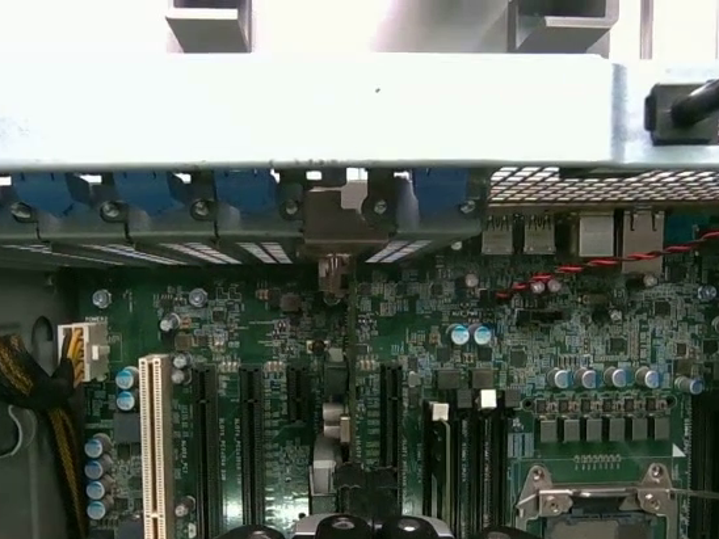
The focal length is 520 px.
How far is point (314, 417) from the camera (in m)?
0.228
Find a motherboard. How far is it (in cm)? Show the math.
Location: (265, 399)
Endpoints: (85, 403), (690, 420)
Size in the image = √((690 - 85)² + (420 - 403)²) = 605 px
Real size ≈ 27.2 cm
Depth = focal length × real size / size in the image = 520 × 27.2 / 605 = 23.4 cm
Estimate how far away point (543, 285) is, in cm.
22.1
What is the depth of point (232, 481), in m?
0.227
